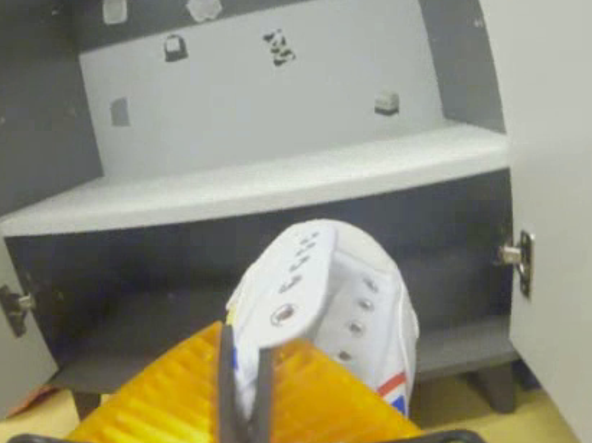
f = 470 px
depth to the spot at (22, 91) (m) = 0.461
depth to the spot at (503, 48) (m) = 0.298
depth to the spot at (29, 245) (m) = 0.430
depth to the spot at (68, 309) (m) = 0.485
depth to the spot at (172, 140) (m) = 0.658
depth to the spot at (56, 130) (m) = 0.542
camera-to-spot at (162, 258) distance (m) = 0.691
